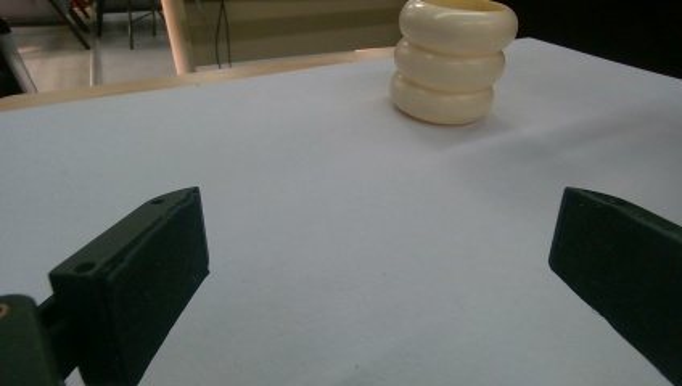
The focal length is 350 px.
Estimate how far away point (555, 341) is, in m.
0.164
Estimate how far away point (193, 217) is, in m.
0.083
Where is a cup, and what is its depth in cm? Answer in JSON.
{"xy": [454, 66], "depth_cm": 29.9}
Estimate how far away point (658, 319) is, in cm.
6.6
